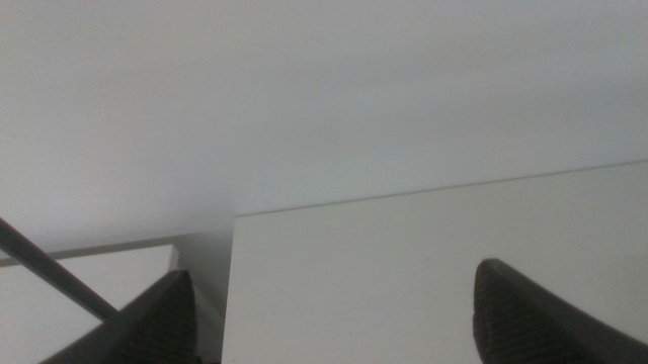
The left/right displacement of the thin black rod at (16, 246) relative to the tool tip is 28.5 centimeters left.
